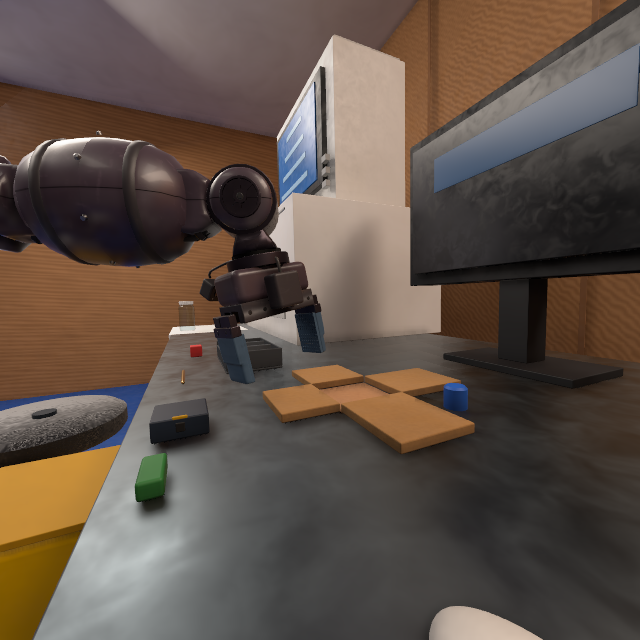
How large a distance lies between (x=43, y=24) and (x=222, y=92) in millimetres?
1324

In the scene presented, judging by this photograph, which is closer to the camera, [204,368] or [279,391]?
[279,391]

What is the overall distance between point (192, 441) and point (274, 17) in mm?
3018

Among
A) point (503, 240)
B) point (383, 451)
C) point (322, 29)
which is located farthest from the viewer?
point (322, 29)

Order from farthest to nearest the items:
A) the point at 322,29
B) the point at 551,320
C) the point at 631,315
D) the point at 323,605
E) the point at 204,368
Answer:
the point at 322,29, the point at 551,320, the point at 631,315, the point at 204,368, the point at 323,605

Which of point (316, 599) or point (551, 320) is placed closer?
point (316, 599)

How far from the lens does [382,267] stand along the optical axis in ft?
3.519

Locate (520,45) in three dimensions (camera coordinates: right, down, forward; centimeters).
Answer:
(100.7, -137.9, 149.0)

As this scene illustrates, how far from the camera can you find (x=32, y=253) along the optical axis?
115.01 inches

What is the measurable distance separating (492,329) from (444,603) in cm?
181.9

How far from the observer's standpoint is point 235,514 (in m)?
0.212

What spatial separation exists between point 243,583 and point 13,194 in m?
0.371

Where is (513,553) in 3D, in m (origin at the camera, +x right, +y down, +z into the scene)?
(0.114, 0.138, 0.175)

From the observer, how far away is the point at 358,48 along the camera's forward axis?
3.906 feet

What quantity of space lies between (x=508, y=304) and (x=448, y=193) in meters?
0.289

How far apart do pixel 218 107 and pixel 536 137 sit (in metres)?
3.643

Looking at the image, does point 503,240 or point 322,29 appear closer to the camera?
point 503,240

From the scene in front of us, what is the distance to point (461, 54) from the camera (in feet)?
5.898

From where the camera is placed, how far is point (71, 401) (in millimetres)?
1078

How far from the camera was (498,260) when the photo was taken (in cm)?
58.9

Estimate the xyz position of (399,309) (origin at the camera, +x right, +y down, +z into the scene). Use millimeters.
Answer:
(299, -39, 1115)

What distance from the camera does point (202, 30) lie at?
7.483ft

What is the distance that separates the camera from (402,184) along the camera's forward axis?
4.322 feet
